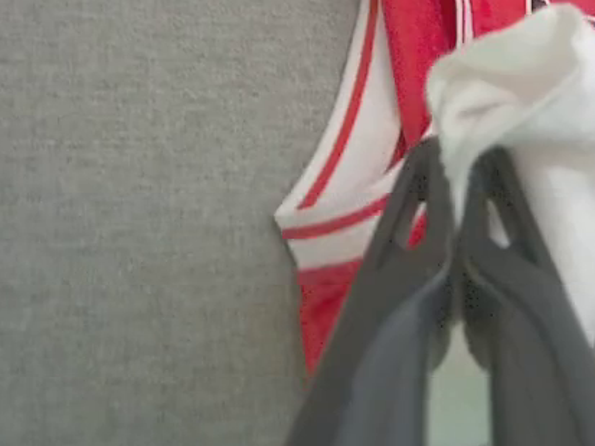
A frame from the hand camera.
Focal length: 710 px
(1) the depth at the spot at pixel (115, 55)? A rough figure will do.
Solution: roughly 21 centimeters
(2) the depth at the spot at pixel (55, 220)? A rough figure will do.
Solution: roughly 19 centimeters
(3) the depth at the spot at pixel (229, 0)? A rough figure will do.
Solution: roughly 22 centimeters
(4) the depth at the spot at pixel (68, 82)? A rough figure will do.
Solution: roughly 20 centimeters
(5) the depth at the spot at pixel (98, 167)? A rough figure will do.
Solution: roughly 20 centimeters
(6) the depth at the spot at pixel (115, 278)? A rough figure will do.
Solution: roughly 19 centimeters
